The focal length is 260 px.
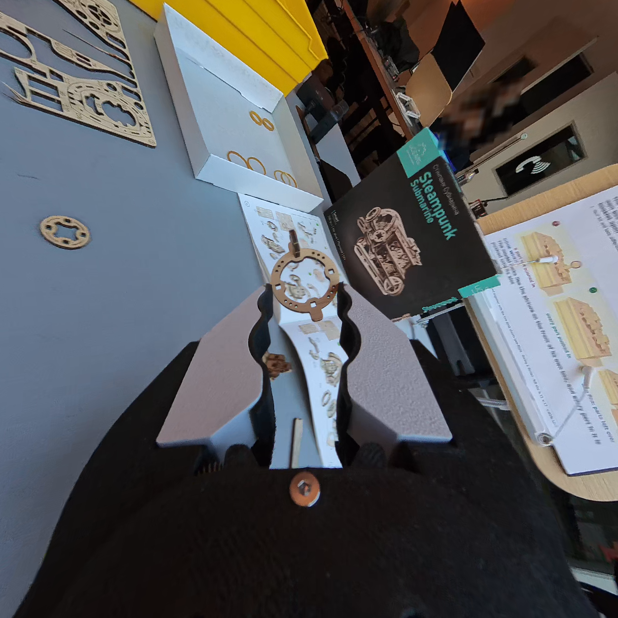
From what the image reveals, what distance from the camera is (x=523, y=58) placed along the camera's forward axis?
129.92 inches

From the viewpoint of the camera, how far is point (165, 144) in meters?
0.24

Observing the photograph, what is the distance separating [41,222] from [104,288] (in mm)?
50

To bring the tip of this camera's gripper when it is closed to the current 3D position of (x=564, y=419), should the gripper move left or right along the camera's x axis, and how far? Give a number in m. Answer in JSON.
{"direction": "right", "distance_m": 0.286}

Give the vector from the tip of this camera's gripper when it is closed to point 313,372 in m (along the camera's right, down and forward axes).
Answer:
(0.006, 0.074, 0.096)

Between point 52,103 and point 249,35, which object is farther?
point 249,35

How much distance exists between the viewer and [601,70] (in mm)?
2977

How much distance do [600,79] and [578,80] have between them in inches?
7.74

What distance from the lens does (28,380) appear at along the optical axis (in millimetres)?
129

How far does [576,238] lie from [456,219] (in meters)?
0.15

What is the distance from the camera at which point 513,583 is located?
0.04 m

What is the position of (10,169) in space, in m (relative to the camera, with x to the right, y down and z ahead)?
(-0.177, -0.082, 0.153)

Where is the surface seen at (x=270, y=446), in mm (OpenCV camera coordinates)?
(-30, 108, 203)

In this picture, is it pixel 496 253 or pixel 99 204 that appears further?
pixel 496 253

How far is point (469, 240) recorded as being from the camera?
11.04 inches

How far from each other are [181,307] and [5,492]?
0.400 ft

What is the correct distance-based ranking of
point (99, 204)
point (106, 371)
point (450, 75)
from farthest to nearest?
1. point (450, 75)
2. point (99, 204)
3. point (106, 371)

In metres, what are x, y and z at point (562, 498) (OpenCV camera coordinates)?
(3.450, 2.580, 3.525)

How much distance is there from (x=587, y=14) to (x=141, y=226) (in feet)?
18.03

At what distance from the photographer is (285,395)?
0.23 m

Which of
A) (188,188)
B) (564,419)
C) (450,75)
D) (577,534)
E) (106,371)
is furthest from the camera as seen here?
(577,534)

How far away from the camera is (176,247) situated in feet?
0.69

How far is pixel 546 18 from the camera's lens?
323.0 cm

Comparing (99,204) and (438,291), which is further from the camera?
(438,291)

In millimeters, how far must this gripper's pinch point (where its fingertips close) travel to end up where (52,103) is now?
225

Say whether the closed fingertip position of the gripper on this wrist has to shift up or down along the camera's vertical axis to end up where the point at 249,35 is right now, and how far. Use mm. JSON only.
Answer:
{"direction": "up", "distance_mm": 328}

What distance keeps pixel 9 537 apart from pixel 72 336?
3.51 inches
